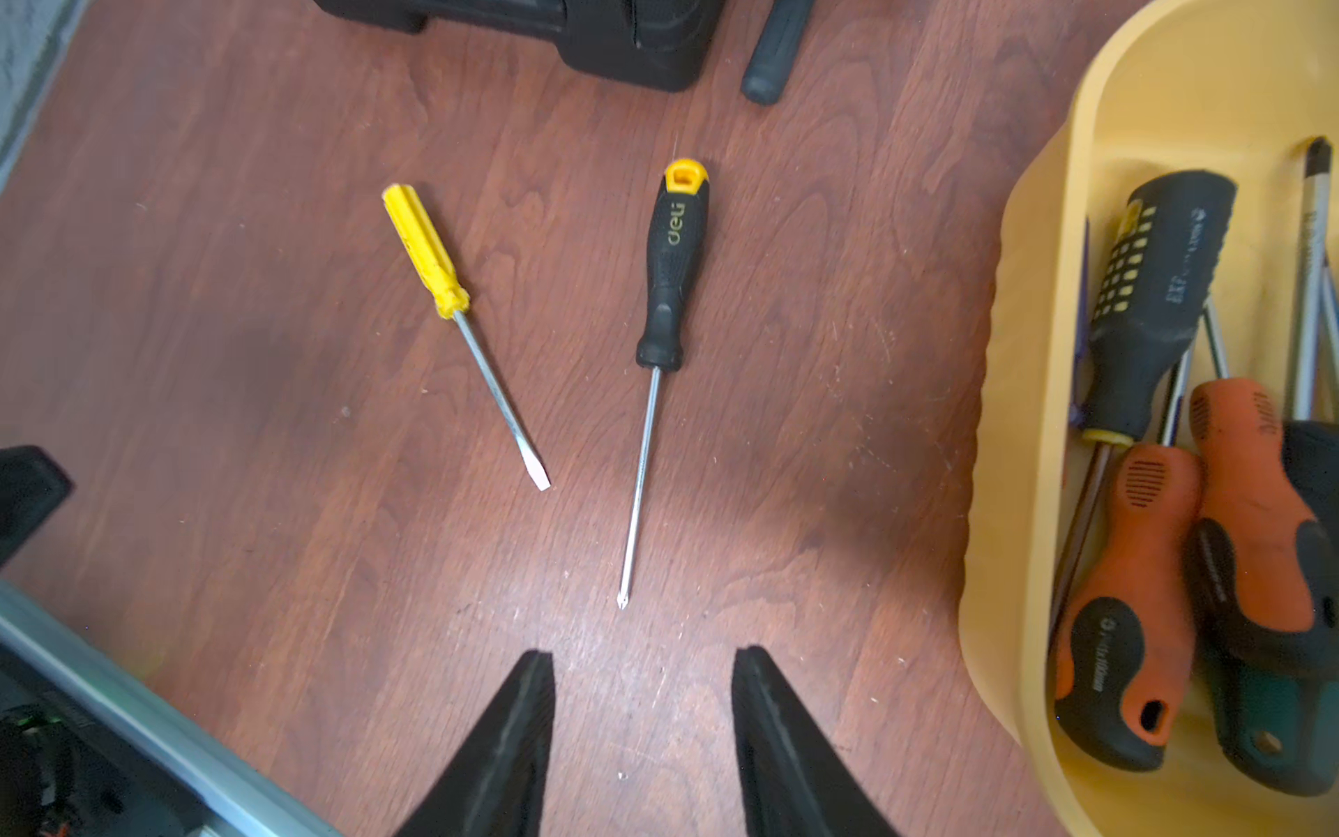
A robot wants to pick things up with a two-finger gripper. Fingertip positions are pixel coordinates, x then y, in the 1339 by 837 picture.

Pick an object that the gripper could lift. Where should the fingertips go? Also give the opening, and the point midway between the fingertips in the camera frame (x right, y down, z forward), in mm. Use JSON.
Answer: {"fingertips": [[615, 355], [707, 368]], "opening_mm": 43, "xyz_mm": [6, -22, 216]}

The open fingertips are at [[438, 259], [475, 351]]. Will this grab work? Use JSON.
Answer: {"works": false, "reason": "too_narrow"}

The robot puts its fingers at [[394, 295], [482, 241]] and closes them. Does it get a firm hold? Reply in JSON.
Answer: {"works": true}

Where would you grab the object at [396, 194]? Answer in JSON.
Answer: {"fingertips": [[393, 316], [504, 255]]}

